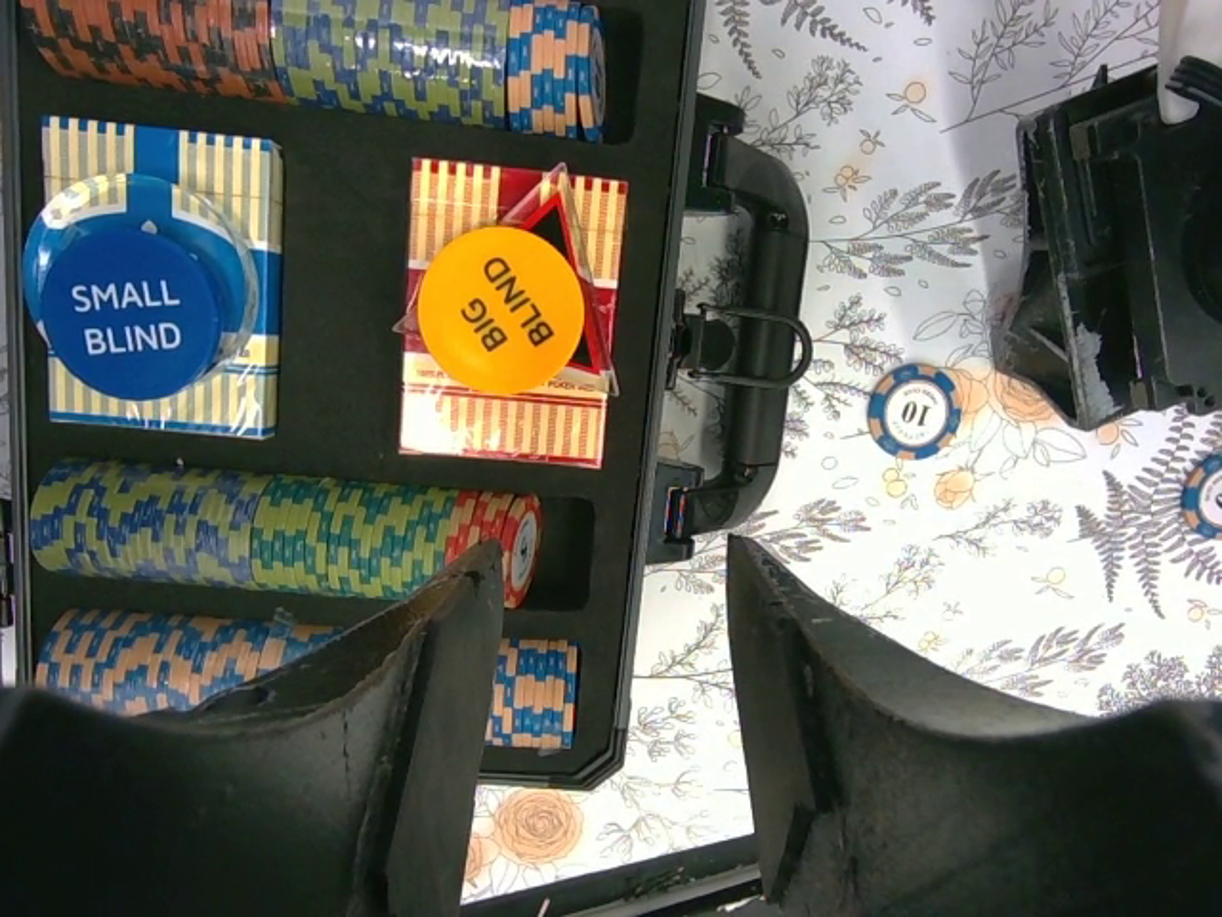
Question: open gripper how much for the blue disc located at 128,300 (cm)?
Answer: The estimated width of the blue disc located at 128,300 is 4.9 centimetres.

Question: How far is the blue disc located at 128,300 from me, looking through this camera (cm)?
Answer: The blue disc located at 128,300 appears at a camera distance of 21.1 centimetres.

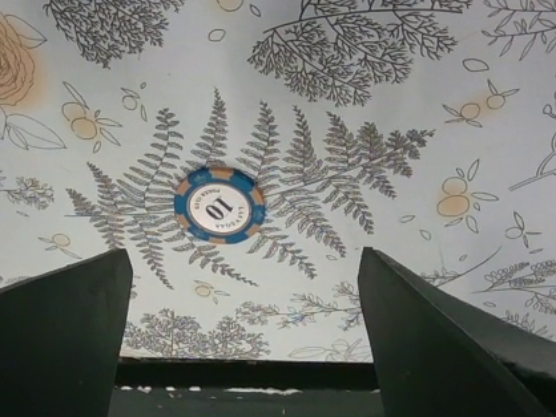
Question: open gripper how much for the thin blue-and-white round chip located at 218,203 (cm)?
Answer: The estimated width of the thin blue-and-white round chip located at 218,203 is 3.9 centimetres.

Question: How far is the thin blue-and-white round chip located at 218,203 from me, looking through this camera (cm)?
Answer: The thin blue-and-white round chip located at 218,203 appears at a camera distance of 22.5 centimetres.

